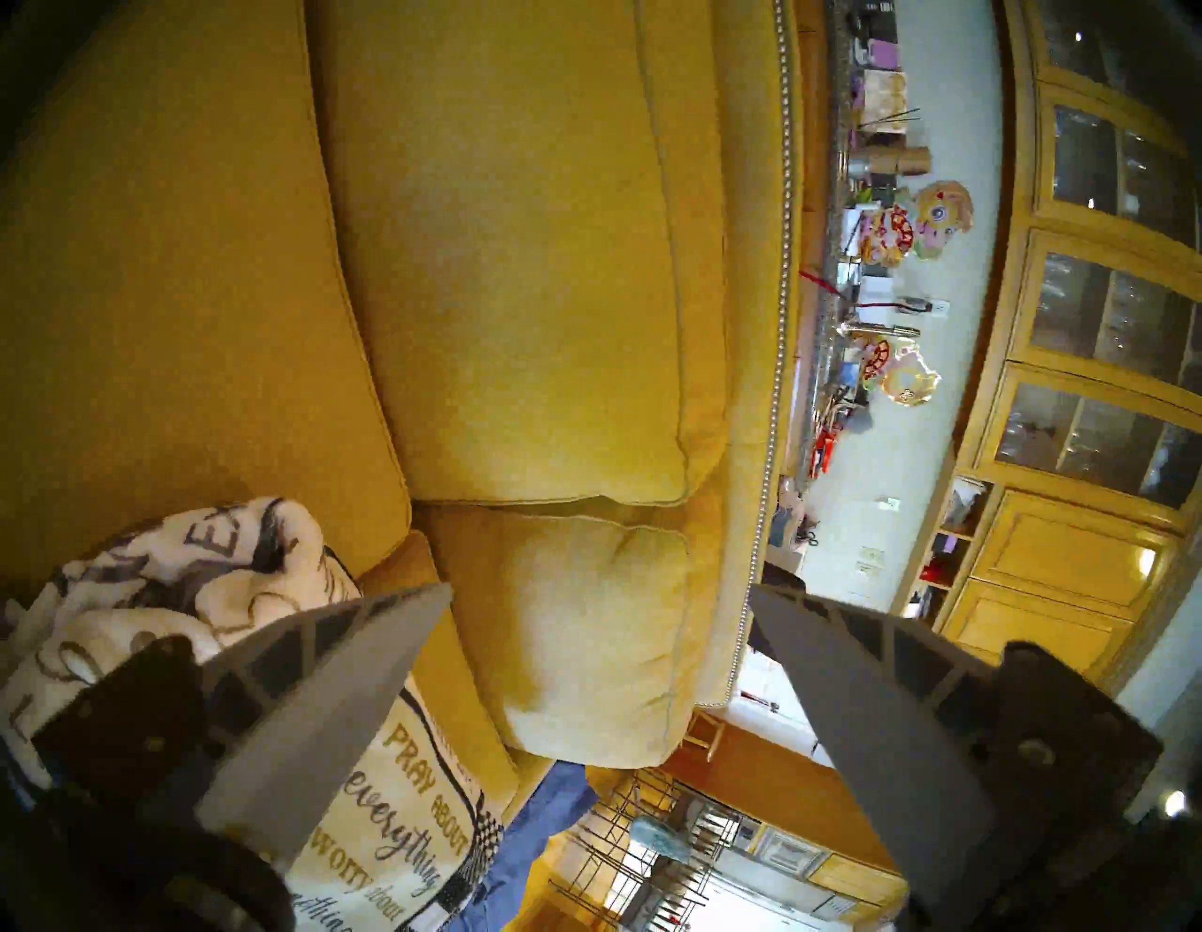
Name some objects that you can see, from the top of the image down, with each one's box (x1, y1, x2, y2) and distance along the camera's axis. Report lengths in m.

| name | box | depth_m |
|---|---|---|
| yellow sofa | [0, 0, 800, 806] | 0.372 |
| blue cloth | [446, 761, 598, 932] | 2.472 |
| metal rack | [551, 769, 741, 932] | 3.140 |
| wooden kitchen cabinet | [807, 854, 906, 906] | 2.699 |

